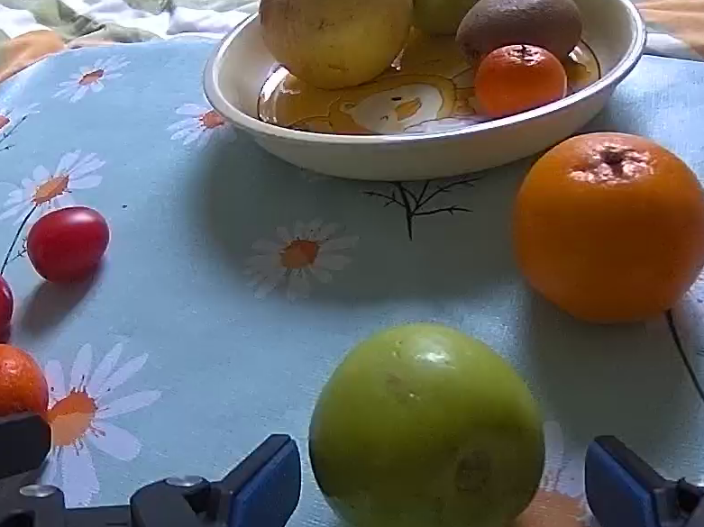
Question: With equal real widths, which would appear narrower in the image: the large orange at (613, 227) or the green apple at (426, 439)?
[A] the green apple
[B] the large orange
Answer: B

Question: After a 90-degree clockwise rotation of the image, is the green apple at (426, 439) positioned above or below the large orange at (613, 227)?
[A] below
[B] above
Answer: B

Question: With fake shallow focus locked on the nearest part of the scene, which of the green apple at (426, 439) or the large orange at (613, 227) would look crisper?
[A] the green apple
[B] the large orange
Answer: A

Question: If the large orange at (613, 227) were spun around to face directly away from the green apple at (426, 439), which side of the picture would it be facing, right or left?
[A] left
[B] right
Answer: B

